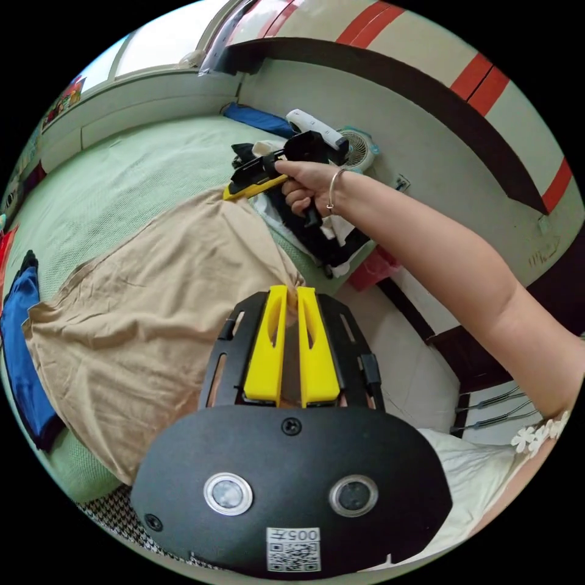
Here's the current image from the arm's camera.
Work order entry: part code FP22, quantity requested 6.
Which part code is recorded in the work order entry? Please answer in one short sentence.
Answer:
The recorded part code is FP22.
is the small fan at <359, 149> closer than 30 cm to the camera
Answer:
No
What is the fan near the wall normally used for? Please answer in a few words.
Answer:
Circulating air for cooling
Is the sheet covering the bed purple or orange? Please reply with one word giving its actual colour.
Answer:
Green
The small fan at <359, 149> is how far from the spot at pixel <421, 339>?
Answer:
161.5 cm
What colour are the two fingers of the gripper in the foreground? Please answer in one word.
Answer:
Yellow
